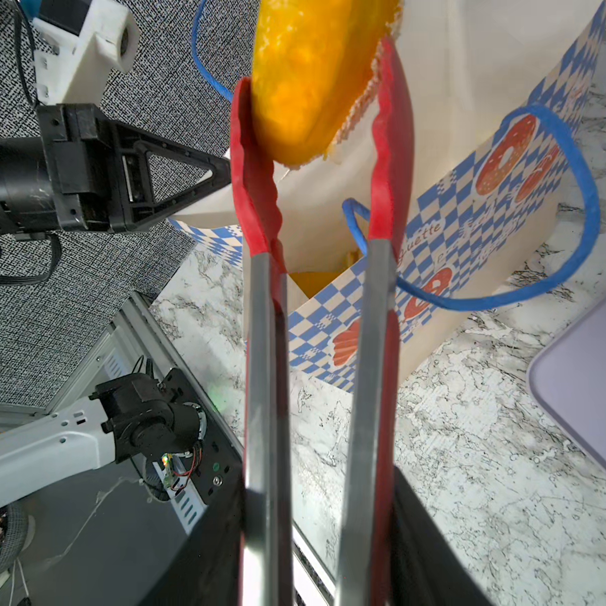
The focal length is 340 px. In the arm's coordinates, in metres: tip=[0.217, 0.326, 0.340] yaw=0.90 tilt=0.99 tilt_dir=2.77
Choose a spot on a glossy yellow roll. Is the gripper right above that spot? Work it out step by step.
Glossy yellow roll: at (318, 39)
Where the gripper would land: (320, 487)
Error right in the picture ≈ 0.019 m
Error up in the picture ≈ 0.108 m
Picture right, in the arm's axes = (cos(yaw), sin(yaw)) = (cos(0.90), sin(0.90)) = (0.622, 0.783)
Picture up, in the arm's axes = (-sin(yaw), cos(yaw)) = (-0.783, 0.622)
Move = error right * picture right + error up * picture up = 0.019 * (0.622, 0.783) + 0.108 * (-0.783, 0.622) = (-0.073, 0.082) m
Target = tip + move = (0.217, 0.326) + (-0.073, 0.082) = (0.144, 0.408) m
Length of the move = sqrt((-0.073)^2 + 0.082^2) = 0.110 m
Lined up (within 0.02 m)? 0.110 >= 0.02, so no
